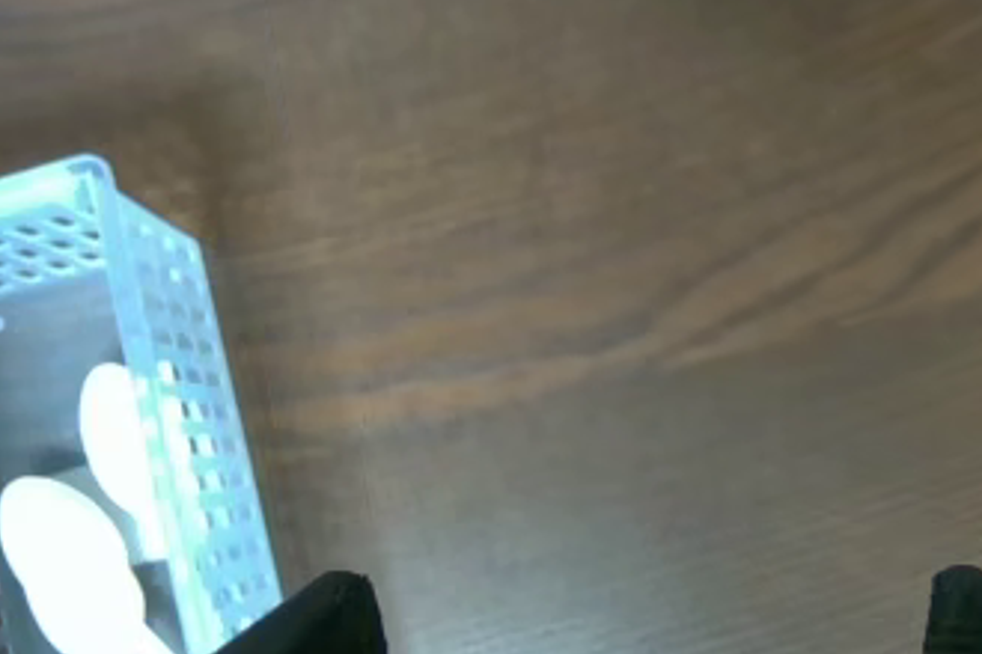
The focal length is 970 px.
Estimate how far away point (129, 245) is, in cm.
33.4
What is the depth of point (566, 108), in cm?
41.7
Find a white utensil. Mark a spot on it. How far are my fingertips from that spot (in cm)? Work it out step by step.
Where the fingertips would meet: pixel (634, 647), depth ≈ 9.5 cm
White utensil: pixel (61, 536), depth ≈ 37.4 cm
Ahead = object depth - fingertip depth = 37.4 - 9.5 = 27.9 cm
Right of the fingertips ≈ -22.4 cm
Down from the fingertips ≈ 6.1 cm
Total distance = √(ahead² + right² + down²) = √(27.9² + (-22.4)² + 6.1²) = 36.3 cm
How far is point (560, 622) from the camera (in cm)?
38.8
